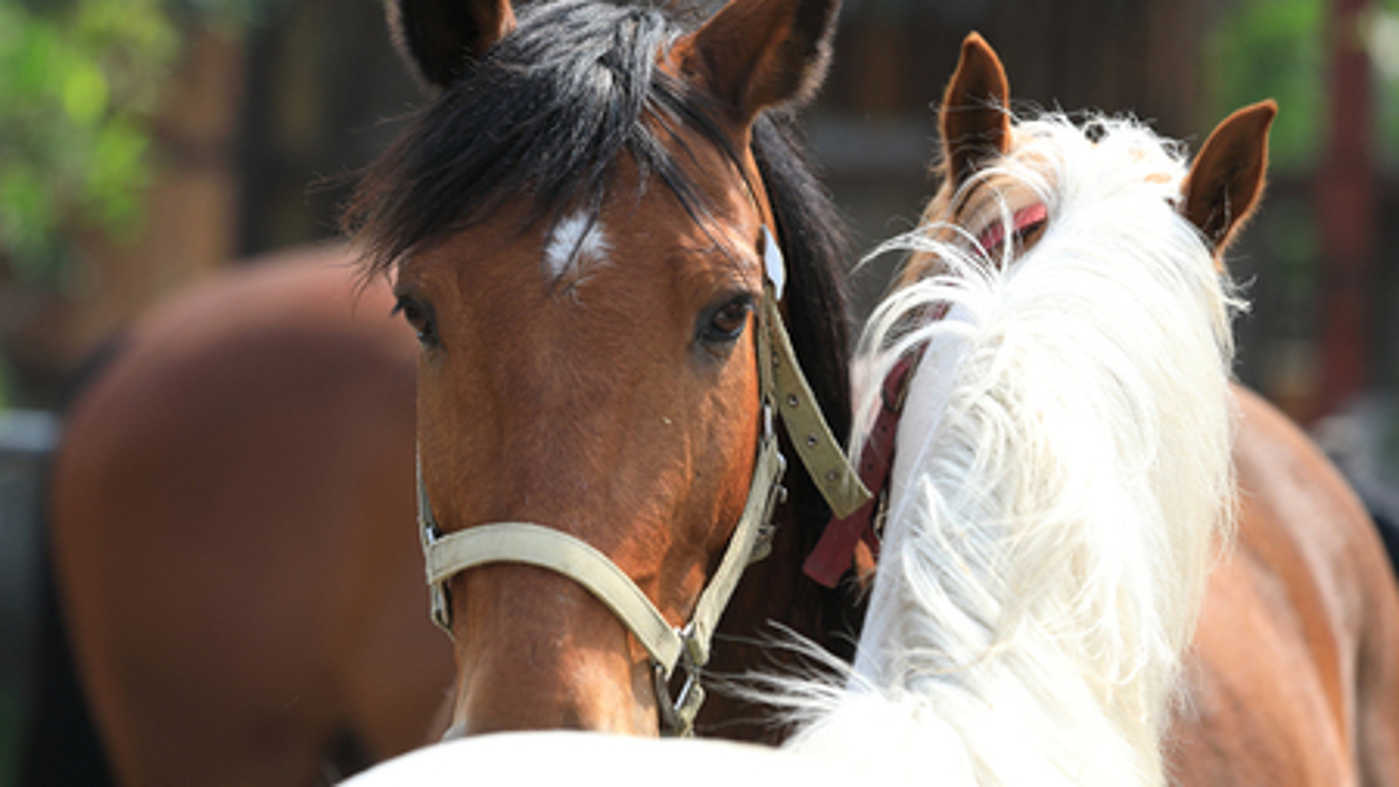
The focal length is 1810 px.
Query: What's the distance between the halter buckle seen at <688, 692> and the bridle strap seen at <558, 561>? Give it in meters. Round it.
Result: 0.17 metres
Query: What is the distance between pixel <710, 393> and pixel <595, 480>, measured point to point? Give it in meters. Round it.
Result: 0.11 metres
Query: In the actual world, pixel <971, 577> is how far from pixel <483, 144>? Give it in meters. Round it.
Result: 0.43 metres
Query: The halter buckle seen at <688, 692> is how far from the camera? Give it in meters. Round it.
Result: 1.23 metres
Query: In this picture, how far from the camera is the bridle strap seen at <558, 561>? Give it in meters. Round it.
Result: 1.11 metres
